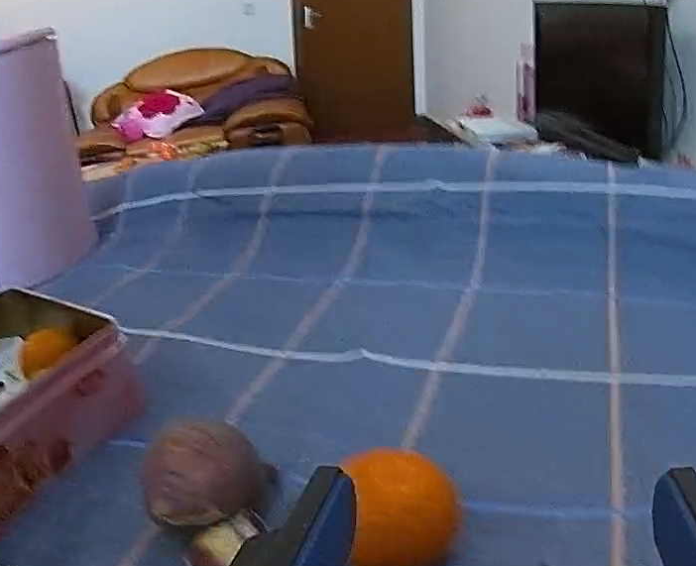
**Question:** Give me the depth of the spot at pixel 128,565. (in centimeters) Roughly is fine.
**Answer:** 21 cm

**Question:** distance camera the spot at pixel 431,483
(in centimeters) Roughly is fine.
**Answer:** 19 cm

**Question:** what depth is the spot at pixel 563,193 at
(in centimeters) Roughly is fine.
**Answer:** 40 cm

